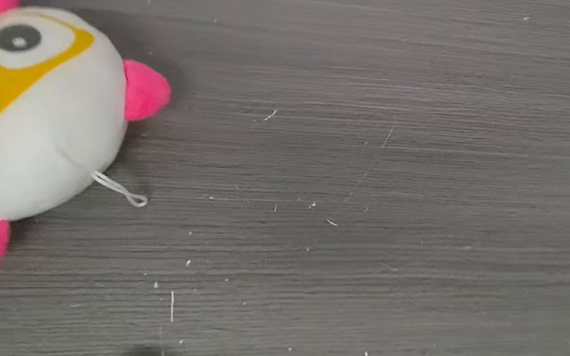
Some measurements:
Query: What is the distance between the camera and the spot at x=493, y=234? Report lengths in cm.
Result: 30.7 centimeters
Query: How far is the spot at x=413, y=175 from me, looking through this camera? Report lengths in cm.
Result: 32.0 centimeters
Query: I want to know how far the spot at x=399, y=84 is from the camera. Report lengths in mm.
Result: 345 millimeters
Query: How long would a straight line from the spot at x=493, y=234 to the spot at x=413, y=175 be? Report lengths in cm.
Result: 7.0 centimeters
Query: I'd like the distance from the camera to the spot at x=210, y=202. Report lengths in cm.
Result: 31.2 centimeters
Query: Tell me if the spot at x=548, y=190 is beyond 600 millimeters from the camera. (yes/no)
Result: No
